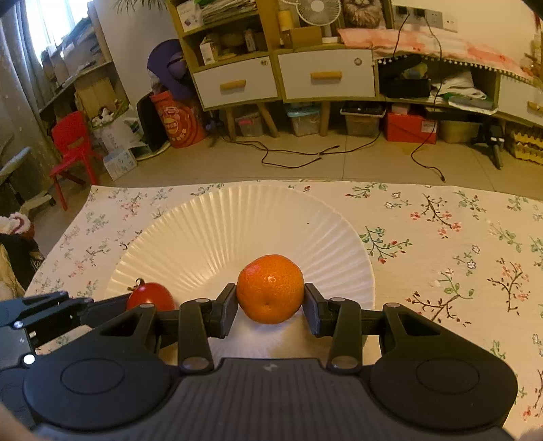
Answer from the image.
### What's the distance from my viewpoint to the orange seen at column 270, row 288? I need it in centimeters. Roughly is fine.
Its depth is about 13 centimeters.

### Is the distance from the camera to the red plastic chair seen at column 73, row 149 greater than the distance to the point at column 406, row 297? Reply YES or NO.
YES

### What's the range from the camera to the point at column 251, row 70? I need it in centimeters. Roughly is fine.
The camera is 86 centimeters from the point at column 251, row 70.

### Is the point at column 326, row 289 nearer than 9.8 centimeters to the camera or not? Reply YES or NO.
NO

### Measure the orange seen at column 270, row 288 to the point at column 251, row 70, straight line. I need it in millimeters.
Just about 999 millimeters.

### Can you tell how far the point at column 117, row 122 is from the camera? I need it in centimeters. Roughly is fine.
The point at column 117, row 122 sits about 121 centimeters away.

